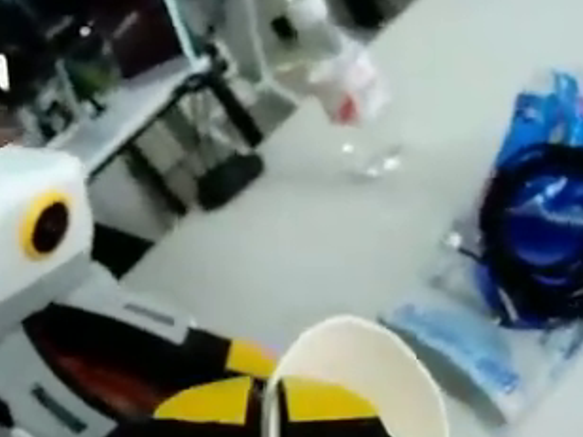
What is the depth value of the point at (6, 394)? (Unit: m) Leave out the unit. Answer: 0.103
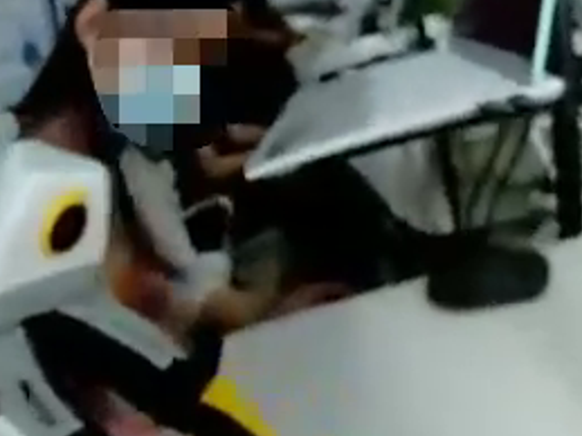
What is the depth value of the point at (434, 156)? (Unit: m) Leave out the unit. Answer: 1.605
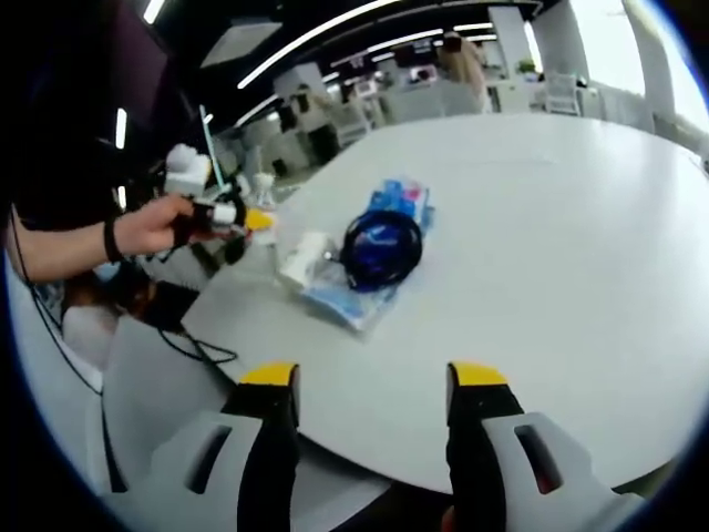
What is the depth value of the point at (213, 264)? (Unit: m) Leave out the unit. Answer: 1.516
